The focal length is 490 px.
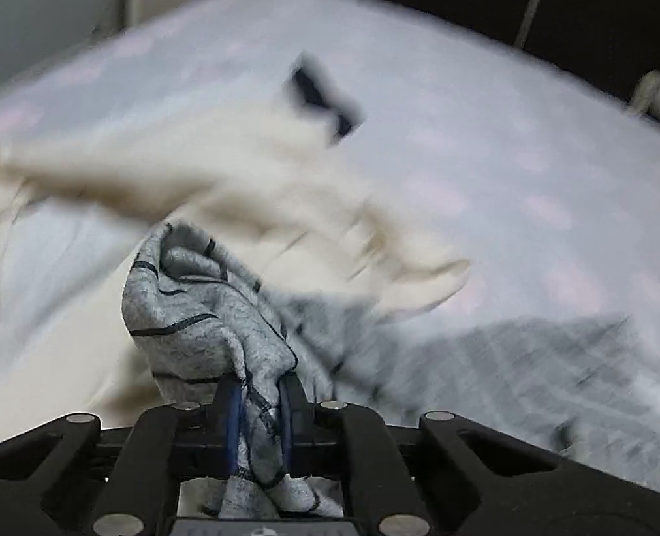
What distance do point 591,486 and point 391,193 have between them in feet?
1.563

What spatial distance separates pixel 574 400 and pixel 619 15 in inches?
93.28

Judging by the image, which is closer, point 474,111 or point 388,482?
point 388,482

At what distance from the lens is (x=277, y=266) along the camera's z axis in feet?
0.954

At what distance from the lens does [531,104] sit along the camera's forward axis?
3.172 feet

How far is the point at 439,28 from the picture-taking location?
1.286 meters

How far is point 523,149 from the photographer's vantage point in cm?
75.0

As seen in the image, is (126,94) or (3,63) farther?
(3,63)

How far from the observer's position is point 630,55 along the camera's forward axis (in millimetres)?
1953

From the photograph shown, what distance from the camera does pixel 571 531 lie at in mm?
57

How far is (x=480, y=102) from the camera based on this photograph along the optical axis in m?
0.860

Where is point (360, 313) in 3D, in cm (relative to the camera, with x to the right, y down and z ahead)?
(1.8, 2.7, 28.9)

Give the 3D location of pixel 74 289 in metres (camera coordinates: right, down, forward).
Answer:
(-0.148, 0.013, 0.256)

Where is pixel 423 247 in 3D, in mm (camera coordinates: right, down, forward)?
(85, -19, 437)

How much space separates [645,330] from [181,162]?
52.1 cm

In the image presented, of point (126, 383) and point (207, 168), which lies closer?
point (126, 383)

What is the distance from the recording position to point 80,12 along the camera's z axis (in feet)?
4.800

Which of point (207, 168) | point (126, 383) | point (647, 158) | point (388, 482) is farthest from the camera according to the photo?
point (647, 158)

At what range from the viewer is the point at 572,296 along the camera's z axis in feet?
1.584

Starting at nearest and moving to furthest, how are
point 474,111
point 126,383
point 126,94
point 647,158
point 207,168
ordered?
point 126,383 < point 207,168 < point 126,94 < point 474,111 < point 647,158

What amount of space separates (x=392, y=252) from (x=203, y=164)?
0.177 meters

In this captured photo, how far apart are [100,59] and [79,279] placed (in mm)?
531

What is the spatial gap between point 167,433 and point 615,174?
97.0 centimetres
